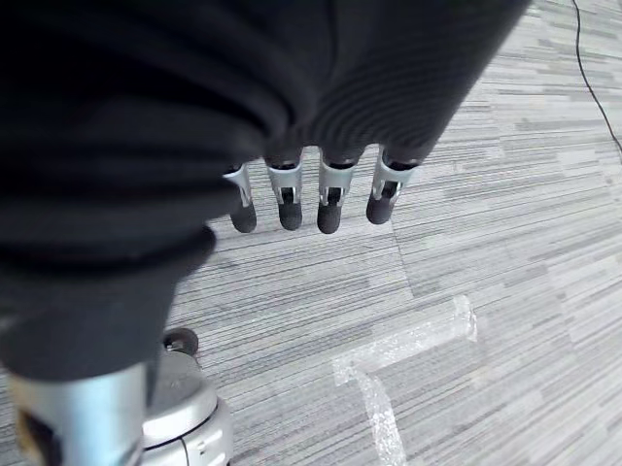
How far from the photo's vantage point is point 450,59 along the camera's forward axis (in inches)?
2.36

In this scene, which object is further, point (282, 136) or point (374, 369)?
point (374, 369)

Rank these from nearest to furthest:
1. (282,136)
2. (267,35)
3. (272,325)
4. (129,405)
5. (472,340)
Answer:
(267,35)
(282,136)
(129,405)
(272,325)
(472,340)

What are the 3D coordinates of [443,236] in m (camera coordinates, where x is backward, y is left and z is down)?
(-0.738, -0.353, -0.026)

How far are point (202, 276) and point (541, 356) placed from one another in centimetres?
82.8

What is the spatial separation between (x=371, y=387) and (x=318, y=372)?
116mm

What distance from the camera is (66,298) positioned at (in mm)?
70

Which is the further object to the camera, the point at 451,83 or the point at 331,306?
the point at 331,306

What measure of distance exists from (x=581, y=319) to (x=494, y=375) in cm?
36.9

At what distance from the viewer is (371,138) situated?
0.279ft

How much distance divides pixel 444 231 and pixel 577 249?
48.5 cm

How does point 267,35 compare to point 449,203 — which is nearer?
point 267,35

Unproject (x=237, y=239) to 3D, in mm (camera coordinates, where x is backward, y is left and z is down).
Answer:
(-565, 107, -15)

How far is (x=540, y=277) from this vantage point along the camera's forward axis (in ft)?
2.68

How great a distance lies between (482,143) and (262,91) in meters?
0.99

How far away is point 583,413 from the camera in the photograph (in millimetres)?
762

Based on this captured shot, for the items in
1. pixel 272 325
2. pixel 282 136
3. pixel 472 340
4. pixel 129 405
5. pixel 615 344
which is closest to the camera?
pixel 282 136

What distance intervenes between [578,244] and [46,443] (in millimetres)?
1212

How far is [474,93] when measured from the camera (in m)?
0.89

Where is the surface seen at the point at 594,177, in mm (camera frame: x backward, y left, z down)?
(-998, -973, -229)

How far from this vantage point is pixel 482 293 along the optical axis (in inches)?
29.01

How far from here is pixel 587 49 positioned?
3.699 ft

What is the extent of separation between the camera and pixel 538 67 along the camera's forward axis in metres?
1.01
